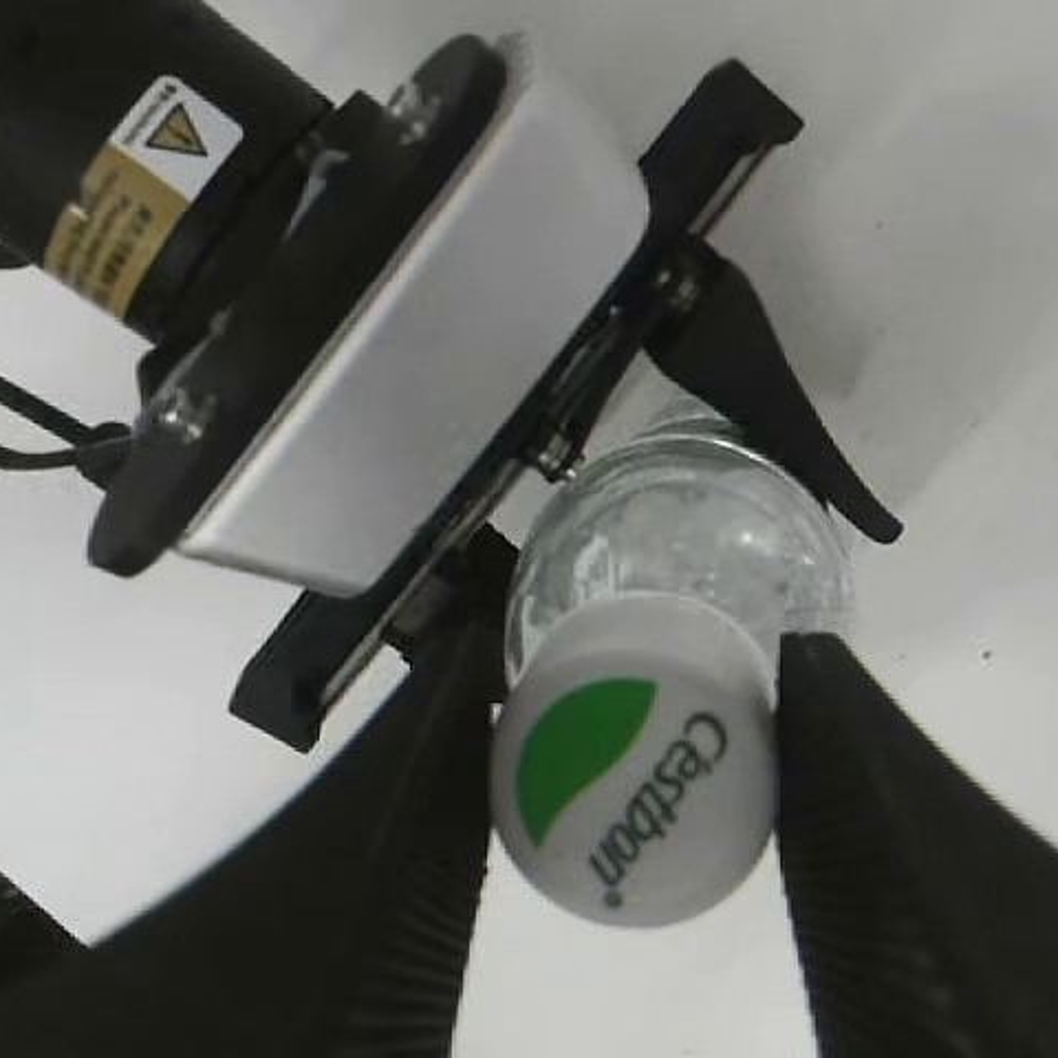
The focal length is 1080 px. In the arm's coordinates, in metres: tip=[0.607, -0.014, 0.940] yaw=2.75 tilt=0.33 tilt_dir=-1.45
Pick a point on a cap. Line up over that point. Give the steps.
Cap: at (633, 787)
Going straight down, the gripper lands at: (639, 715)
Error right in the picture ~ 0.002 m
Error up in the picture ~ -0.001 m
Picture right, in the arm's axes = (cos(yaw), sin(yaw)) = (cos(2.75), sin(2.75)) = (-0.924, 0.382)
Picture up, in the arm's axes = (-sin(yaw), cos(yaw)) = (-0.382, -0.924)
Move = error right * picture right + error up * picture up = 0.002 * (-0.924, 0.382) + (-0.001) * (-0.382, -0.924) = (-0.001, 0.002) m
New position = tip + move = (0.607, -0.014) + (-0.001, 0.002) = (0.606, -0.012) m
Length of the move = sqrt((-0.001)**2 + 0.002**2) = 0.002 m
Lined up before moving (within 0.02 m)? 0.002 < 0.02, so yes
